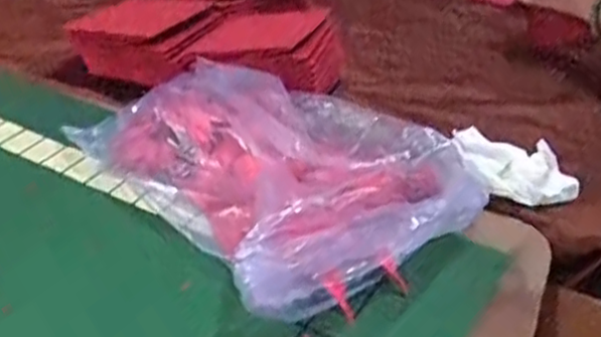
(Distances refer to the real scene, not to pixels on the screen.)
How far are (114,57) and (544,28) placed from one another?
55.3 cm

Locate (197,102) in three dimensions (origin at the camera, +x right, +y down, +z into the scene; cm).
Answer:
(-10.5, -6.8, 73.3)

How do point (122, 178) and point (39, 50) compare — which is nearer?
point (122, 178)

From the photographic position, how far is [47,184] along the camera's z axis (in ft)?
2.268

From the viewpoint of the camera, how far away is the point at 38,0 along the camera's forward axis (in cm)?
100.9

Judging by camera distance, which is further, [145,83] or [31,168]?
[145,83]

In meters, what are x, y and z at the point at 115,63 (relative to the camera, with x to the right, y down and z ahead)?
(-0.218, -0.123, 0.838)

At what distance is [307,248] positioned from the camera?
0.489 m

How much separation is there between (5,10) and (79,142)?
392mm

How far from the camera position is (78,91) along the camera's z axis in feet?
2.800

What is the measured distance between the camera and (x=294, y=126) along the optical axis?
25.82 inches

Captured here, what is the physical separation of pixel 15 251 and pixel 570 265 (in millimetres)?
520

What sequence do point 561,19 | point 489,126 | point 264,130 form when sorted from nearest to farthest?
point 264,130
point 489,126
point 561,19

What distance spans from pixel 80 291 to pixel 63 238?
62 millimetres

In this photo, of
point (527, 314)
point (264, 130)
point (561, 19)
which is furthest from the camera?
point (561, 19)

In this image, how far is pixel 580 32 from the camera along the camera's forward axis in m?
0.899

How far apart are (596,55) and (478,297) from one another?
453mm

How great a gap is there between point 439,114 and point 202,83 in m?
0.275

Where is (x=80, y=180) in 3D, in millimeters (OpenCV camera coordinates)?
(-224, 12, 723)

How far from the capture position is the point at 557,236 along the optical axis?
27.13 inches

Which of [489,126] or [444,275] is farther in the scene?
[489,126]

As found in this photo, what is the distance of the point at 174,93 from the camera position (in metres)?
0.756

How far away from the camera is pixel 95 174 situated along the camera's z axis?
2.353 ft
